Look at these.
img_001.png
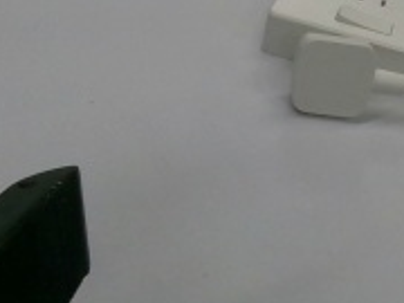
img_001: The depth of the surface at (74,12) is 28.9 centimeters.
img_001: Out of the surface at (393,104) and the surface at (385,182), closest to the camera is the surface at (385,182).
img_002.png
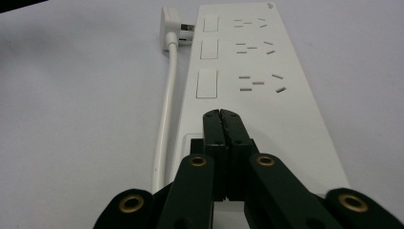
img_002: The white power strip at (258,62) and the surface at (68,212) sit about 15.9 centimeters from each other.
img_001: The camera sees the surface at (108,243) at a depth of 18.2 centimeters.
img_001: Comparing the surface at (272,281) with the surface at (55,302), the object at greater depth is the surface at (272,281).
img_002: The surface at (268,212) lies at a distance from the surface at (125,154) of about 11.2 centimeters.
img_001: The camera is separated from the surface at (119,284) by 17.1 centimeters.
